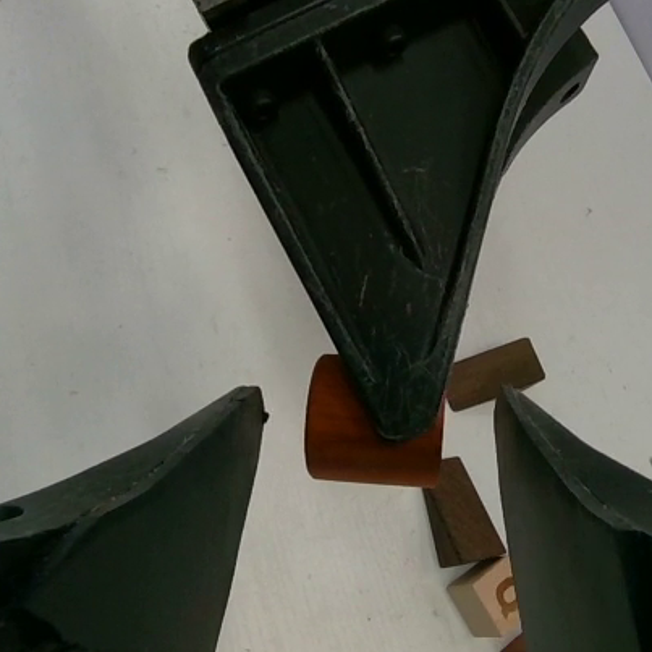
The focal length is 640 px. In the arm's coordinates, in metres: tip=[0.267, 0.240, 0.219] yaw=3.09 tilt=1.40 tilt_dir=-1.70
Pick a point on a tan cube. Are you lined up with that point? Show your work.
Tan cube: at (484, 594)
Spot straight below the gripper: (376, 403)
Error right in the image ≈ 0.132 m
Error up in the image ≈ -0.020 m
Image right, in the arm's axes = (cos(yaw), sin(yaw)) = (cos(3.09), sin(3.09)) = (-0.999, 0.052)
Image up, in the arm's axes = (-sin(yaw), cos(yaw)) = (-0.052, -0.999)
Move = error right * image right + error up * image up = 0.132 * (-0.999, 0.052) + (-0.020) * (-0.052, -0.999) = (-0.131, 0.027) m
Target = tip + move = (0.267, 0.240) + (-0.131, 0.027) = (0.136, 0.267) m
Distance to move = sqrt((-0.131)^2 + 0.027^2) = 0.134 m
Lined up (within 0.02 m)? 0.134 >= 0.02, so no
